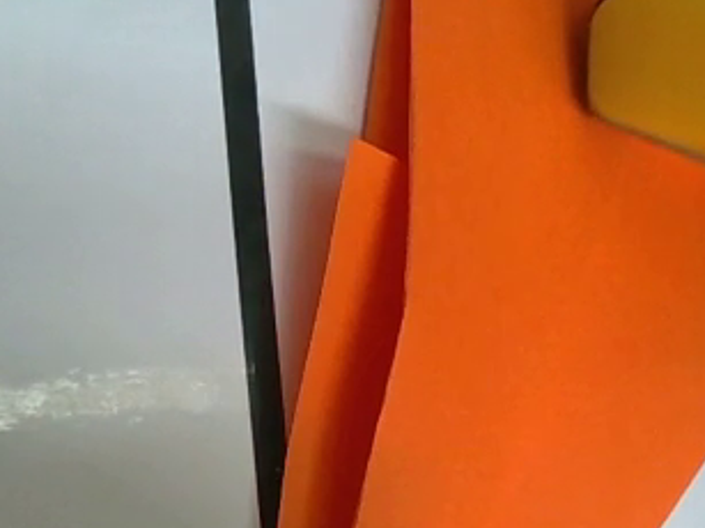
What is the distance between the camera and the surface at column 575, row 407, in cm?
Roughly 11.7 centimeters from the viewpoint.
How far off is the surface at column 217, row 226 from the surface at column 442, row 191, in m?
They're about 0.029 meters apart.
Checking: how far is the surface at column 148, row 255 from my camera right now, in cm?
8.4 centimeters.
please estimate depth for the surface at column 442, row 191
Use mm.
It's about 105 millimeters away.
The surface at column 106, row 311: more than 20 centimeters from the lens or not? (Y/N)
N
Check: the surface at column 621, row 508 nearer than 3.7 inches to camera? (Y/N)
N
